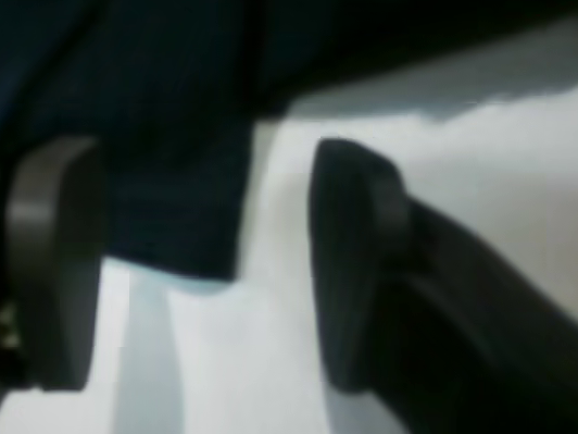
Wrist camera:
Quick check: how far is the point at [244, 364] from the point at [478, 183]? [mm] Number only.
65

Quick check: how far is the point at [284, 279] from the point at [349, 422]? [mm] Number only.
34

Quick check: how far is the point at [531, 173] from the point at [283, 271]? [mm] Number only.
54

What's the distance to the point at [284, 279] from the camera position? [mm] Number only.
138

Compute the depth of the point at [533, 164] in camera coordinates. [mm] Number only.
121

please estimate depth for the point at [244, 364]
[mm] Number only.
141

